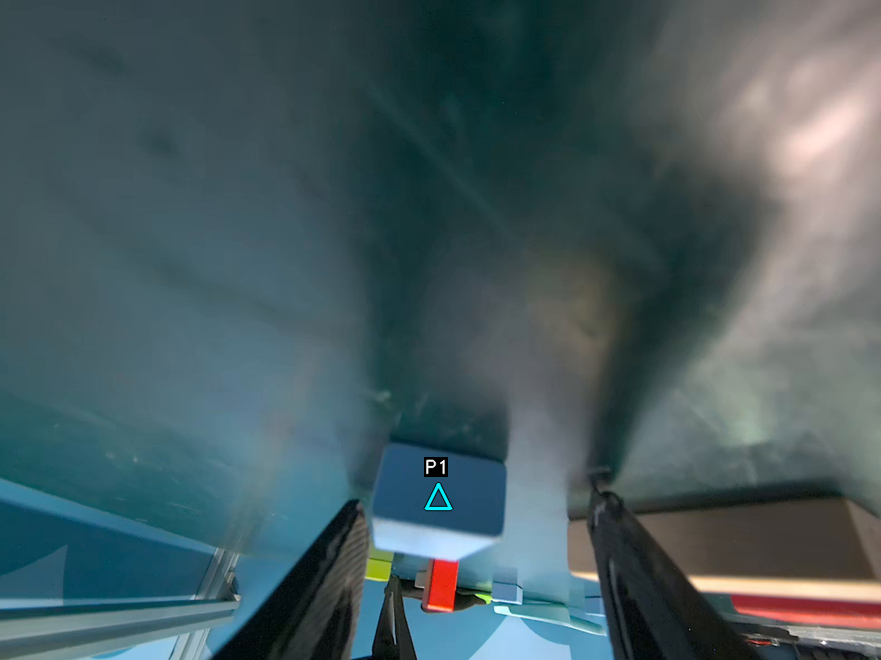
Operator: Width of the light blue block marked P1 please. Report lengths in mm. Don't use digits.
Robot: Twenty-nine millimetres
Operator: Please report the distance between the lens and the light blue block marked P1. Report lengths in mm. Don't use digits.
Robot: Eighty-one millimetres
